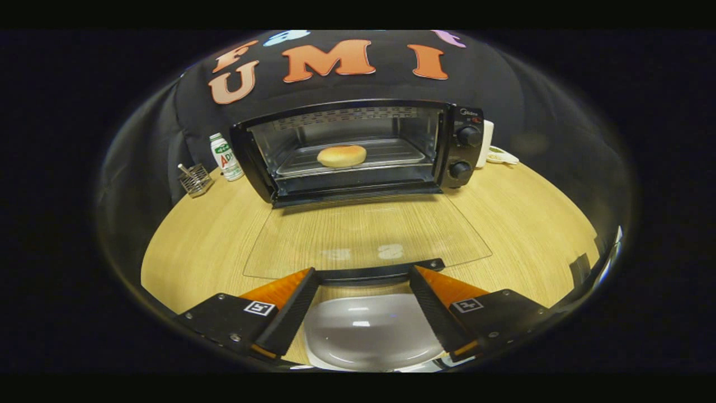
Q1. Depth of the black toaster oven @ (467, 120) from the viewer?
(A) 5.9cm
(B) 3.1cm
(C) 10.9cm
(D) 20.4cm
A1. (D)

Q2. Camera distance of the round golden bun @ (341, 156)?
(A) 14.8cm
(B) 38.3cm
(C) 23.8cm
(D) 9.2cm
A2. (C)

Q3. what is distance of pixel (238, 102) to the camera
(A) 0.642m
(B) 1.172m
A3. (A)

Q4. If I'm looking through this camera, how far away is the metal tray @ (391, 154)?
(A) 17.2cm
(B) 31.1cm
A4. (B)

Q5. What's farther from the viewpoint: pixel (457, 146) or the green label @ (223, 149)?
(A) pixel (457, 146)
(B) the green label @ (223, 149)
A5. (B)

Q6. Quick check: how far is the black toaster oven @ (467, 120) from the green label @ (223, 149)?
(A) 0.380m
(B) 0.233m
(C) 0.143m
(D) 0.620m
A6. (D)

